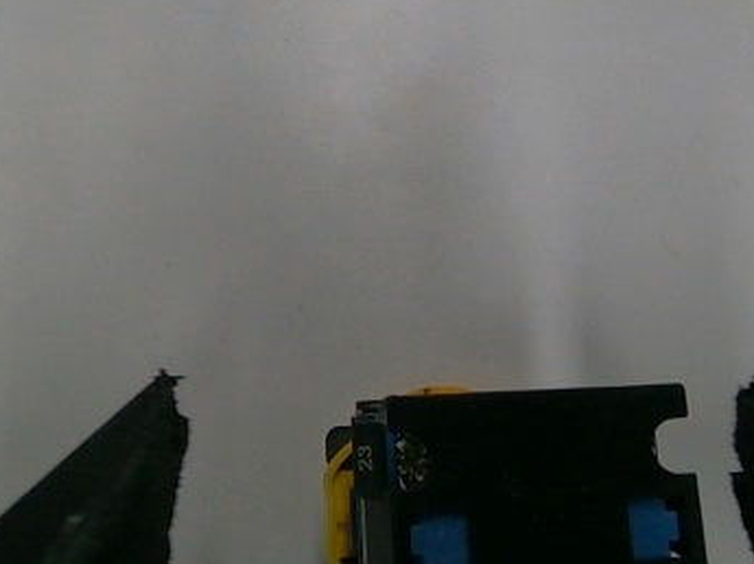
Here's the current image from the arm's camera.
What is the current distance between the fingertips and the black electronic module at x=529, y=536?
That's about 1.9 cm.
